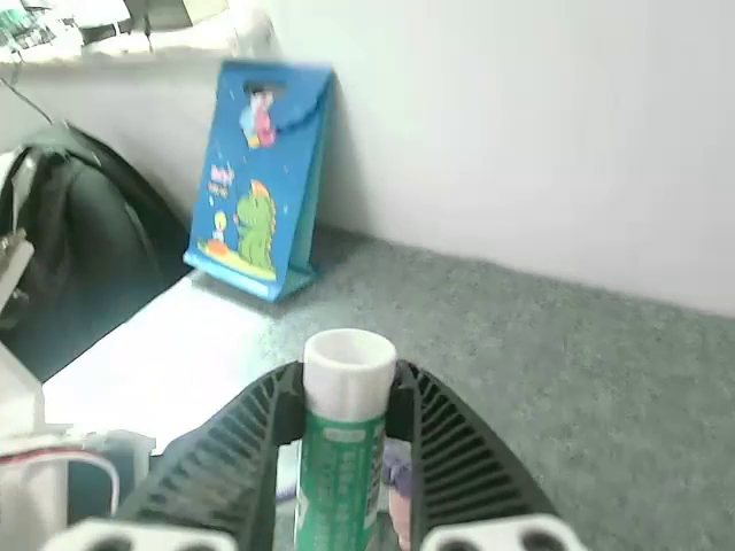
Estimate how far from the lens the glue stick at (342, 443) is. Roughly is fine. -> 5 inches.
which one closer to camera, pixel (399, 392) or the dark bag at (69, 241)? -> Pixel (399, 392).
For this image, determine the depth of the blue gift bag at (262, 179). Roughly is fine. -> 25 inches.
